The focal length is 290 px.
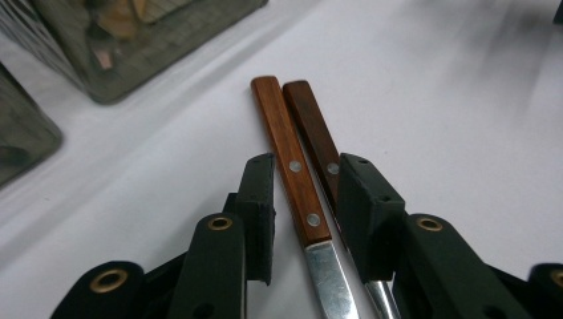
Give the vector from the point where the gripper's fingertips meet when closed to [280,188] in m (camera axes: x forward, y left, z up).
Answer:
(0.030, 0.010, -0.007)

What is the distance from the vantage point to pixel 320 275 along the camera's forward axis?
0.12 meters

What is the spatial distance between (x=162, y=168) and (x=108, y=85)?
5.2 cm

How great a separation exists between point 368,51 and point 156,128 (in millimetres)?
153

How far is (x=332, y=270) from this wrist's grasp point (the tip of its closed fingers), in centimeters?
4.2

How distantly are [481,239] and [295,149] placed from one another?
103 millimetres

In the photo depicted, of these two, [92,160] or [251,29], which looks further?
[251,29]

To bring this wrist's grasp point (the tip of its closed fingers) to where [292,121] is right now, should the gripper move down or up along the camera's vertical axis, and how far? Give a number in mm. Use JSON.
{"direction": "up", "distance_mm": 28}

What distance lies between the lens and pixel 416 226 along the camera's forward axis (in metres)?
0.07

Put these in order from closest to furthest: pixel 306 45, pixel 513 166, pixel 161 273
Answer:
pixel 161 273
pixel 513 166
pixel 306 45

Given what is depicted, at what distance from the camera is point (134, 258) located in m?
0.12

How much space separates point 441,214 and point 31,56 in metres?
0.25

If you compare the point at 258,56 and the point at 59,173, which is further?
the point at 258,56

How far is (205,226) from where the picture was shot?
2.56 inches

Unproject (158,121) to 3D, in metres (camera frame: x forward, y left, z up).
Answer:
(0.156, 0.066, 0.021)

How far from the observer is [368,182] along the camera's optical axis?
0.259 ft

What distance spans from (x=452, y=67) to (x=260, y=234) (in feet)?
0.68

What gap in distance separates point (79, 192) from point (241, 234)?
108 mm

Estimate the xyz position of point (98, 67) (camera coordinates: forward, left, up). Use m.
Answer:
(0.137, 0.088, 0.044)

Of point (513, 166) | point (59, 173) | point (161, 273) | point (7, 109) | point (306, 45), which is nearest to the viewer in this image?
point (161, 273)

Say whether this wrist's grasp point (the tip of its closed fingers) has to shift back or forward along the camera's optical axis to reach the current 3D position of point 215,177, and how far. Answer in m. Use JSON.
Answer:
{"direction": "forward", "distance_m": 0.030}

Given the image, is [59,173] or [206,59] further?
[206,59]

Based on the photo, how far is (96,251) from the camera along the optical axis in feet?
0.39

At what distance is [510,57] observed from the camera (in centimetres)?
22.3

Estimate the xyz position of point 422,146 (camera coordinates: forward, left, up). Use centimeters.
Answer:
(16.8, -8.3, 0.8)

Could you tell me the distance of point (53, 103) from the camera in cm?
15.3

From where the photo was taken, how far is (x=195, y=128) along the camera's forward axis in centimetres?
15.6
